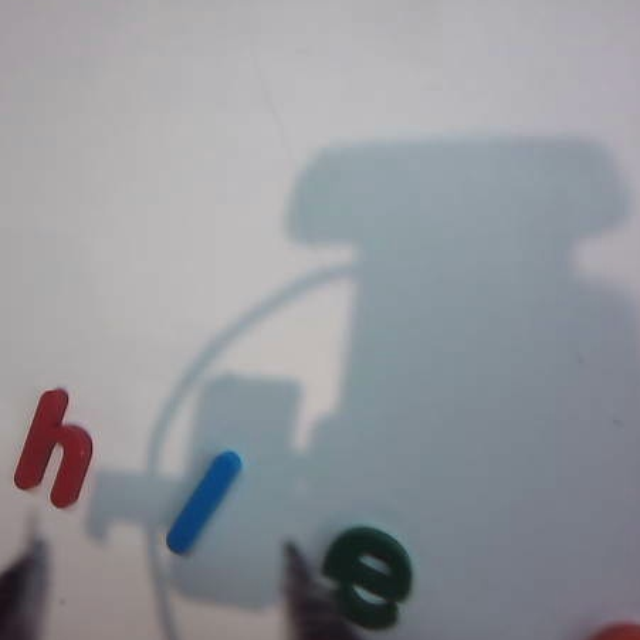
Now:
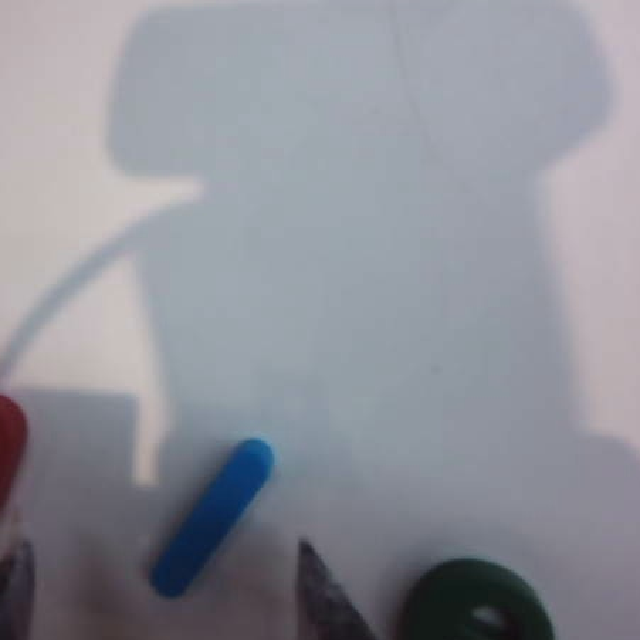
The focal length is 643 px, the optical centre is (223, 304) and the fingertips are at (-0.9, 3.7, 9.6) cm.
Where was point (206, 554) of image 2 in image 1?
[200, 527]
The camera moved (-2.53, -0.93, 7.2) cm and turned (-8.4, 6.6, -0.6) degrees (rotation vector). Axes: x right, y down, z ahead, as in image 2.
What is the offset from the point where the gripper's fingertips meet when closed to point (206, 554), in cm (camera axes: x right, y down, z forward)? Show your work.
In image 1: (200, 527)
Lens distortion: small
With the camera's turn undone = (200, 527) rotated by (8.4, -6.6, 0.6) degrees = (126, 427)
Shift in y = 427 - 554 = -127 px
Pixels from centre = 427 - 304 = 123 px
Depth = (focal length * move down - pixels from centre * move ahead) / shift = (643 * (-0.93) - 123 * 7.2) / (-127) = (-597.99 - 885.6) / (-127) = -1483.59 / (-127) = 11.7 cm
Right of the camera = (x - centre x) * depth / focal length = (206 - 223) * 11.7 / 643 = -0.3 cm
Down from the camera = (y - centre y) * depth / focal length = (554 - 304) * 11.7 / 643 = 4.5 cm
From the fingertips = (right, down, depth) - fingertips = (-0.3, 4.5, 11.7) - (-0.9, 3.7, 9.6) = (0.6, 0.8, 2.1) cm
Between the fingers? maybe
